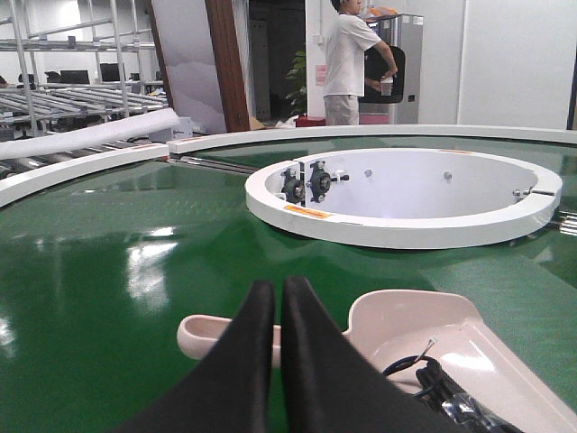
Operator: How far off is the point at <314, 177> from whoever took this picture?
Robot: Its depth is about 109.5 centimetres.
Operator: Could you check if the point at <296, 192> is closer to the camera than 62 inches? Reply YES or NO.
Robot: YES
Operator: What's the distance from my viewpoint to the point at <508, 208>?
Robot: Roughly 67.2 centimetres.
